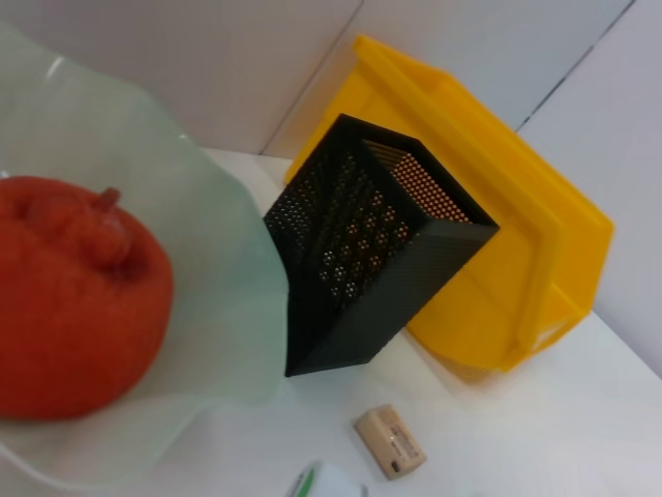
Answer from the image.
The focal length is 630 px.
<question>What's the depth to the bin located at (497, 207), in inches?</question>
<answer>14.4 in.</answer>
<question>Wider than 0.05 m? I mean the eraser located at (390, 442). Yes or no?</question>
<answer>No.</answer>
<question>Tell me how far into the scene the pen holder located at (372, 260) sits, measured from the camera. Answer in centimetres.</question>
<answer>27.8 cm.</answer>
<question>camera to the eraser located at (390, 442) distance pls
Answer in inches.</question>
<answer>11.7 in.</answer>
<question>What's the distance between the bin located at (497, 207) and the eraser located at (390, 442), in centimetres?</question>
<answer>15.1 cm.</answer>
